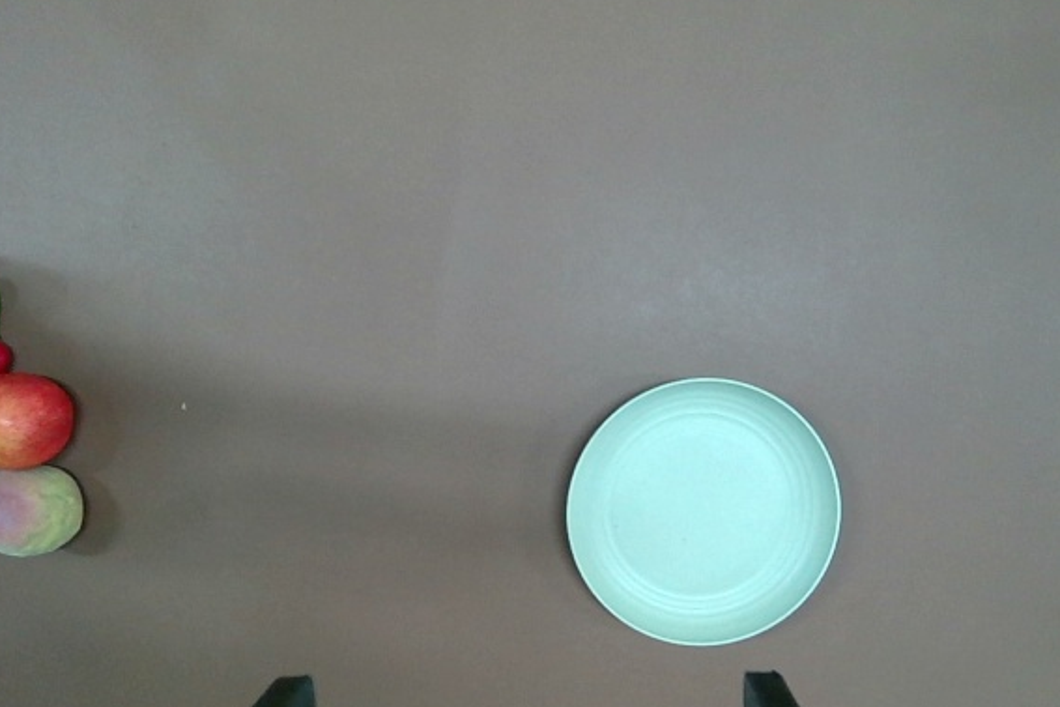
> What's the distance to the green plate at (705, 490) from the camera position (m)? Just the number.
0.608
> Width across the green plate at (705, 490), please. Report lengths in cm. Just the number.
22.4
